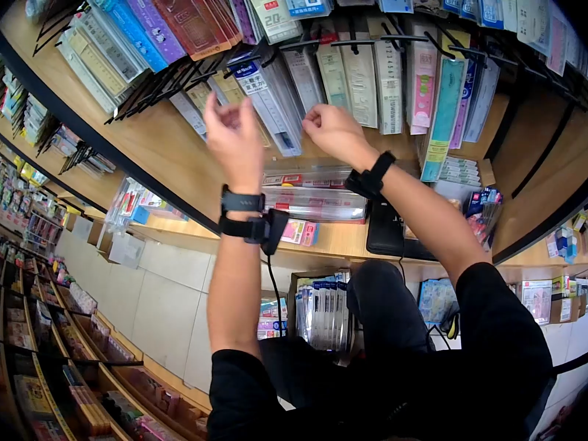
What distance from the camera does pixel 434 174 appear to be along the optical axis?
1.498 ft

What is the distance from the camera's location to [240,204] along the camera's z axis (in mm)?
283

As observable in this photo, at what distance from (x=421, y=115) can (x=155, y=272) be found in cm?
158.6

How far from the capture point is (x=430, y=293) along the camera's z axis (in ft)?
2.763

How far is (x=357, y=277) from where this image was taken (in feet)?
1.877

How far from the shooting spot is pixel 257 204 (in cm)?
29.1

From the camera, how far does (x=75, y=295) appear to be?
142.3 centimetres

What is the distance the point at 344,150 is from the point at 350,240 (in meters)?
0.388

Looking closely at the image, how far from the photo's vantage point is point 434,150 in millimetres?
384

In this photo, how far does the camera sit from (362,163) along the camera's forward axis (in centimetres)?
30.6

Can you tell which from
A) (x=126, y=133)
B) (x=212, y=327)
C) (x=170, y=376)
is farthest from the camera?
(x=170, y=376)

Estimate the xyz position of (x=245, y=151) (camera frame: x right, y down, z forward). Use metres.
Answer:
(-0.060, -0.086, 0.269)

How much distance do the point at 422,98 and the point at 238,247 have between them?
1.258 ft

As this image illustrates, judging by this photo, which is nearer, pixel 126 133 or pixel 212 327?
pixel 212 327

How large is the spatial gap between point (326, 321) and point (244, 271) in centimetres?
57.9

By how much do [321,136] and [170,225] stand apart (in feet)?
2.744

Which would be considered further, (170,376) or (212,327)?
(170,376)

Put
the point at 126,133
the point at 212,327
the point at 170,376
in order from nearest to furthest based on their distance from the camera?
1. the point at 212,327
2. the point at 126,133
3. the point at 170,376

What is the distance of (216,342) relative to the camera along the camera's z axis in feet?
0.902

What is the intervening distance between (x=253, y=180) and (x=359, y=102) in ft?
0.877

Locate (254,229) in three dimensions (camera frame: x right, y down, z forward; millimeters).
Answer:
(-52, 11, 292)

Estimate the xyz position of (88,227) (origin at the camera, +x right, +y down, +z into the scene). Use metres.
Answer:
(-1.798, 0.072, 1.376)
